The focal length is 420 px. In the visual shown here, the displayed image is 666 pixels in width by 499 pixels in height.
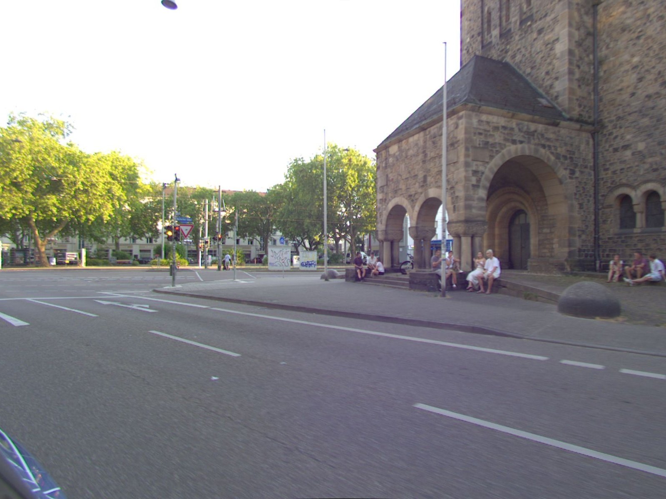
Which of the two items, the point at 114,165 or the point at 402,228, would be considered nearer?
the point at 402,228

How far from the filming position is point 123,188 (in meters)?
59.2

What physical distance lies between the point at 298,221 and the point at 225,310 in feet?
196

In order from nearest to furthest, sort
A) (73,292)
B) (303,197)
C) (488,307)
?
(488,307) → (73,292) → (303,197)

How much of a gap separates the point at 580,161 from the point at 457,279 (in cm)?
803

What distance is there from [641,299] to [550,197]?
7607mm

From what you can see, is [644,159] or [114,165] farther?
[114,165]

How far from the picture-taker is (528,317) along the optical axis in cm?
911

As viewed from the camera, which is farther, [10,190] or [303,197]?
[303,197]

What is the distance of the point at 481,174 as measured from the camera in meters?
15.3

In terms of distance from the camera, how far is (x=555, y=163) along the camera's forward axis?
54.8 feet

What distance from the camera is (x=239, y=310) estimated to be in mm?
12113

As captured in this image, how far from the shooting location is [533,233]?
18.7m

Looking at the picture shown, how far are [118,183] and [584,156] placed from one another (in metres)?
61.5

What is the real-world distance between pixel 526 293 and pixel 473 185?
4.82m

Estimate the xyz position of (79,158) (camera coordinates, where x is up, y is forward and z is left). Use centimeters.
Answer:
(1176, 5603, 3341)

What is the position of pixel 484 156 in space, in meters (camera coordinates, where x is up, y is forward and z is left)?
(3.37, 15.26, -5.65)

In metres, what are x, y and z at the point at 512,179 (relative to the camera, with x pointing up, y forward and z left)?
(3.20, 19.01, -8.35)

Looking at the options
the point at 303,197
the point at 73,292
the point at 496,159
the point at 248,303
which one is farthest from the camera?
the point at 303,197

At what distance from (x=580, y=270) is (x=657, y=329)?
9.95 metres

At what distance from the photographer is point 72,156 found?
5513cm

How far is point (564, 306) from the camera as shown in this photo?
31.2 feet

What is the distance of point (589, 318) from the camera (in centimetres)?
887
